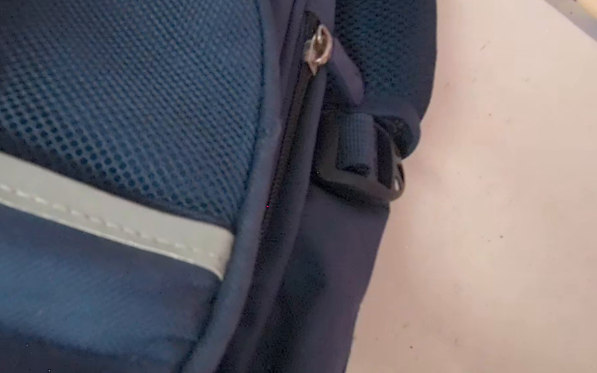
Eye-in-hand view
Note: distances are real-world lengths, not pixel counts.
How far off is point column 262, row 116 from point column 343, row 14?
4.7 inches or so.
depth from camera for point column 343, row 14
I'd estimate 8.4 inches.
what depth is point column 219, row 190 at
I'd estimate 3.7 inches.
Tell me if point column 181, row 195 is nearer to the camera than 1.4 inches. Yes or no?
no
